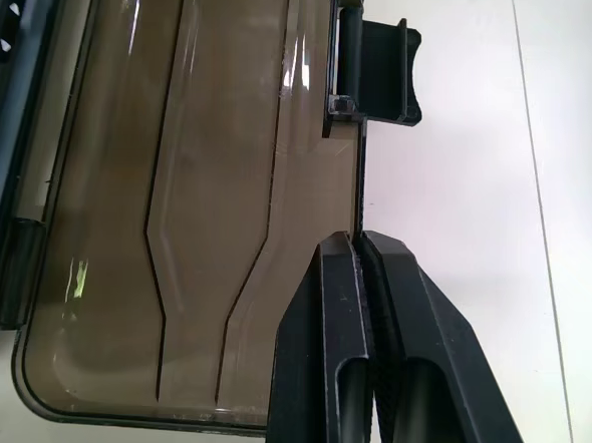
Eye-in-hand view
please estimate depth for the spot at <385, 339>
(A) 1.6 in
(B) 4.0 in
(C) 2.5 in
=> C
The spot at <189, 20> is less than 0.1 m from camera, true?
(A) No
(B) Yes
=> A
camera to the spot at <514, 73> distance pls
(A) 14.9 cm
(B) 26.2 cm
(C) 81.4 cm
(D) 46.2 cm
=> B
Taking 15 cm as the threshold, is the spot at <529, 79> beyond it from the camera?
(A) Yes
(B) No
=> A
